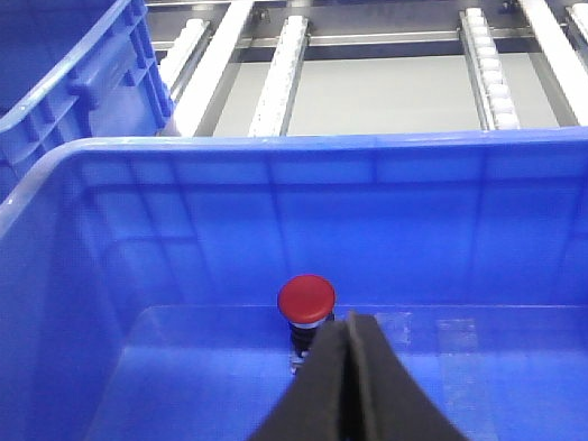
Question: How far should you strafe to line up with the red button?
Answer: Left by 0.024 metres.

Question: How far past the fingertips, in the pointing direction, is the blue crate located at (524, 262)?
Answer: Approximately 0.272 metres.

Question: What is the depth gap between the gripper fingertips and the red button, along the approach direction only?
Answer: Approximately 0.226 metres.

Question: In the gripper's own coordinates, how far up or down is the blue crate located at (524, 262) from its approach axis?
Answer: Down by 0.109 metres.

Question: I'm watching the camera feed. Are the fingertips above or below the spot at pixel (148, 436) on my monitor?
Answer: Above.

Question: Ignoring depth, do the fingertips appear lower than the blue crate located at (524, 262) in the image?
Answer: Yes.

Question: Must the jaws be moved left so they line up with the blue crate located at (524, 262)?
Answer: No.

